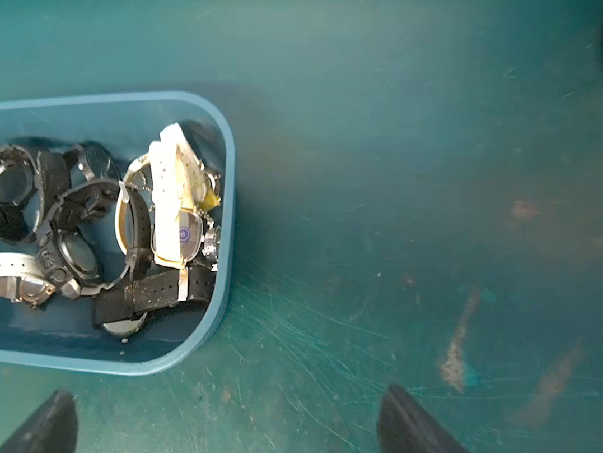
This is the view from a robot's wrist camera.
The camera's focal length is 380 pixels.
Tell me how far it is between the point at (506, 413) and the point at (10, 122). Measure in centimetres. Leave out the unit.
37.7
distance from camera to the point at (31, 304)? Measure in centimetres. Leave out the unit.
24.7
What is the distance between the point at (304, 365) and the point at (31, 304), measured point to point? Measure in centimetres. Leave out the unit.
20.2
